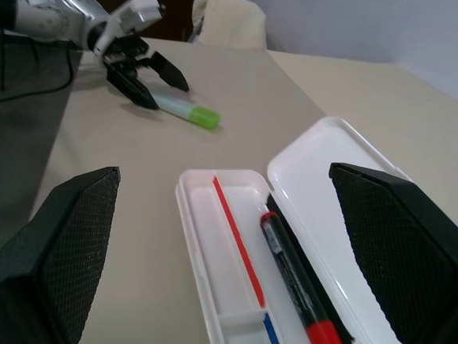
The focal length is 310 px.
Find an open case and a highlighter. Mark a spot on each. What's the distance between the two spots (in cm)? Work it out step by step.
Open case: at (243, 202), depth ~ 29.9 cm
Highlighter: at (188, 110), depth ~ 39.4 cm
Gap in the image plane ~ 11.6 cm
Depth gap = 39.4 - 29.9 = 9.5 cm
Total distance = sqrt(gap in the image plane**2 + depth gap**2) = sqrt(11.6**2 + 9.5**2) = 15.0 cm
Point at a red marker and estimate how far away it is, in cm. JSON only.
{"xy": [296, 281], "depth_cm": 22.2}
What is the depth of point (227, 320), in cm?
20.4
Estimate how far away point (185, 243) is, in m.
0.26
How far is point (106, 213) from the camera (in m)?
0.09
